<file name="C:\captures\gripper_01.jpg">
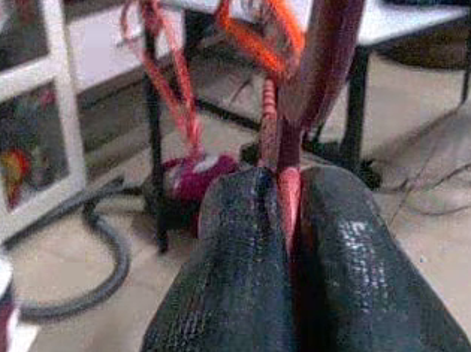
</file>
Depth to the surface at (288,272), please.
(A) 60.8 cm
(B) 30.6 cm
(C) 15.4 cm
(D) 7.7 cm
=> (D) 7.7 cm
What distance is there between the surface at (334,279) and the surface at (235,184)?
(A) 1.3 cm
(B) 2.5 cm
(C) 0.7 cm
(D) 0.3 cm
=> (B) 2.5 cm
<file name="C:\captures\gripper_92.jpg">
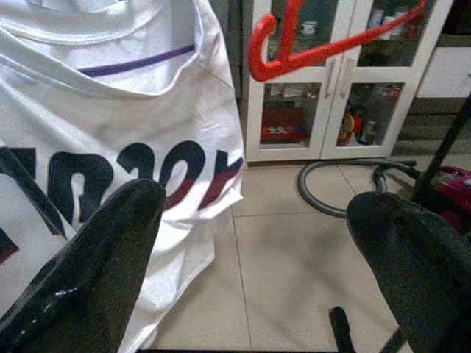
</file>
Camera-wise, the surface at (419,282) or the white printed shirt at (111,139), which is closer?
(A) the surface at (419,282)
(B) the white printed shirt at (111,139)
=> (A) the surface at (419,282)
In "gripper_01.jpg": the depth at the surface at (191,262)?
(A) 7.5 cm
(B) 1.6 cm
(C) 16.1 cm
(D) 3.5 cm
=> (A) 7.5 cm
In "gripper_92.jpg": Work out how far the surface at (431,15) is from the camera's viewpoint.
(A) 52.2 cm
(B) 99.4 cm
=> (B) 99.4 cm
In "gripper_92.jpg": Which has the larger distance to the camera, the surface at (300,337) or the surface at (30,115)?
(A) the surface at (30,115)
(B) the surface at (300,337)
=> (B) the surface at (300,337)
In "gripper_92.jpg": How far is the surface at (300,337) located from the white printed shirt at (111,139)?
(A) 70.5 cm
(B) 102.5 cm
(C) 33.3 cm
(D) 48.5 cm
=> (A) 70.5 cm
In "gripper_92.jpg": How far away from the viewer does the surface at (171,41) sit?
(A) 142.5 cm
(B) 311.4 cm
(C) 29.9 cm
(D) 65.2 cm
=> (C) 29.9 cm
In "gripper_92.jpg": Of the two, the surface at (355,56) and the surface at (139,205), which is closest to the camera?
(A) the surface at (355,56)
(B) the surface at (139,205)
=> (B) the surface at (139,205)
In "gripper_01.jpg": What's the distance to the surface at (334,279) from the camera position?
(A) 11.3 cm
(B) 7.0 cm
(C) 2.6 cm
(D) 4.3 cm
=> (B) 7.0 cm
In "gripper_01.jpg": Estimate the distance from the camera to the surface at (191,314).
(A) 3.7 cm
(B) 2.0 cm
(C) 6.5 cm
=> (C) 6.5 cm
